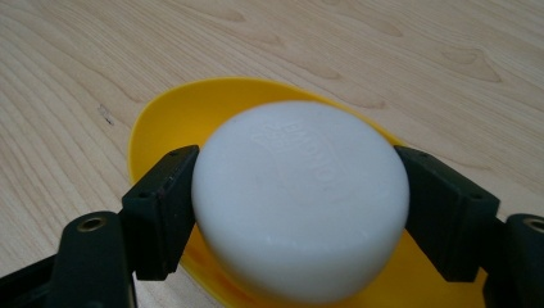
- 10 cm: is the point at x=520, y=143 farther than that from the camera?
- Yes
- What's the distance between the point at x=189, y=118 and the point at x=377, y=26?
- 15.8 cm
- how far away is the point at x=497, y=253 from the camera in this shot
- 6.3 cm
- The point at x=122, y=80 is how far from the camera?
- 18.3 cm
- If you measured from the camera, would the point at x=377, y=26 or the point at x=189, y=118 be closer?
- The point at x=189, y=118
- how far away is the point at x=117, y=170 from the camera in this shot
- 15.6 cm
